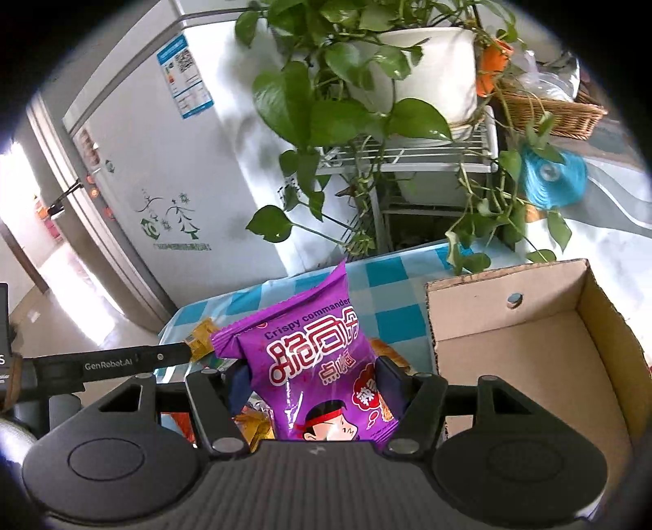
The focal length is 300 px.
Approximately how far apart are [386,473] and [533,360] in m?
0.277

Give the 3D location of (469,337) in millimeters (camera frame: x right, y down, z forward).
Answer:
(148, 73, 282)

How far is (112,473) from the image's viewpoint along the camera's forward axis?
0.035m

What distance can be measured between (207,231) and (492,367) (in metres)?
0.463

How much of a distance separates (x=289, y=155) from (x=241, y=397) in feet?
1.247

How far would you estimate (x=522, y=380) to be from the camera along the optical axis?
0.227m

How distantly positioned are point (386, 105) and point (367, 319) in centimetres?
24.7

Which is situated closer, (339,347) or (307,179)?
(339,347)

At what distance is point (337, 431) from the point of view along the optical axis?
0.352 feet

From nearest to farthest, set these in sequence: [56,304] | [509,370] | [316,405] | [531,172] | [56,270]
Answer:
[316,405] < [509,370] < [531,172] < [56,304] < [56,270]

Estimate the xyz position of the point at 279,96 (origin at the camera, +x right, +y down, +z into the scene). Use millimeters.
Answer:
(-42, -155, 248)

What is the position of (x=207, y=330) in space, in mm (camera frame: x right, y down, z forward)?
(-166, 91, 398)

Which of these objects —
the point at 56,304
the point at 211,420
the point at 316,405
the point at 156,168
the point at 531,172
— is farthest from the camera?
the point at 56,304

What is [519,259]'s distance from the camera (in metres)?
0.373

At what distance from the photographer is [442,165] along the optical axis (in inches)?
11.73

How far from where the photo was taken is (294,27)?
223 millimetres

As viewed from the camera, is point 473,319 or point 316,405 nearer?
point 316,405

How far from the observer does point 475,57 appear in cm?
31.0

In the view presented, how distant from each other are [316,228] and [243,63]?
303 millimetres

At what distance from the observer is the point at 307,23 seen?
21.8 cm

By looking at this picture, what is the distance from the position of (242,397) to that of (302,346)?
31mm

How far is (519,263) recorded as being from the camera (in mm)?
367

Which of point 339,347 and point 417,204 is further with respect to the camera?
point 417,204
